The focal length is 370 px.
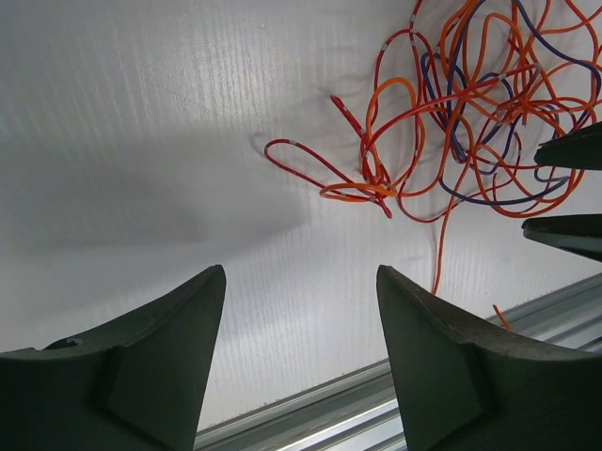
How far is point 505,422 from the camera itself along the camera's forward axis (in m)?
0.059

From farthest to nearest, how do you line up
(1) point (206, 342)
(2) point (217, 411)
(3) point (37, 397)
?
(2) point (217, 411)
(1) point (206, 342)
(3) point (37, 397)

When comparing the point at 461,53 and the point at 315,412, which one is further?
the point at 315,412

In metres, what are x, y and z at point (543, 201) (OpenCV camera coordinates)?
(0.152, -0.019, 0.231)

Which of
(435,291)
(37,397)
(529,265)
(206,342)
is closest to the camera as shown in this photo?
(37,397)

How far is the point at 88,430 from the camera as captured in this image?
6.1cm

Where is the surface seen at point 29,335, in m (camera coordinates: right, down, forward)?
(-0.108, 0.041, 0.145)

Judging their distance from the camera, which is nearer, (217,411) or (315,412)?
(217,411)

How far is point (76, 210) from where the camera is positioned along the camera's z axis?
13.5cm

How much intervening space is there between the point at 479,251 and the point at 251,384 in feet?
0.521

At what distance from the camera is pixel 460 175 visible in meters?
0.201

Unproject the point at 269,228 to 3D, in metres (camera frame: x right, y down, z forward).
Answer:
(-0.015, -0.001, 0.168)

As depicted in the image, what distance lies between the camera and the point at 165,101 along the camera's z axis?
13.3 centimetres

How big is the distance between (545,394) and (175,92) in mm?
136

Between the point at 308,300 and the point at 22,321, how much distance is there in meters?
0.123

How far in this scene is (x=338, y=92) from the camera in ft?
0.516

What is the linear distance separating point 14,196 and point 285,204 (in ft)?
0.329

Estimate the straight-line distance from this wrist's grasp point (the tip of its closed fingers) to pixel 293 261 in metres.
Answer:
0.030

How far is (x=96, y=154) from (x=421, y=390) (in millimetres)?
130

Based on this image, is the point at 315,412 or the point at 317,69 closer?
the point at 317,69

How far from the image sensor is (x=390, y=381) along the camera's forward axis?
0.817 feet

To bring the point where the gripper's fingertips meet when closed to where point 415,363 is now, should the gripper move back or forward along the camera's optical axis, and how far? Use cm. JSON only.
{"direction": "back", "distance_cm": 5.0}

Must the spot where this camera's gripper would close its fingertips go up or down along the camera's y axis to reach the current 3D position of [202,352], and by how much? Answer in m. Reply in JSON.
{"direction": "down", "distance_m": 0.022}

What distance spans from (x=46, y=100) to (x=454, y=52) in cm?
16.6

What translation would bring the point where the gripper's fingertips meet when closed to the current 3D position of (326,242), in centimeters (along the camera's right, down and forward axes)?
(1.3, -1.1, 3.4)

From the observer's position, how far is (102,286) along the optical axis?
0.148 m

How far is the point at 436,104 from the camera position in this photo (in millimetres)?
177
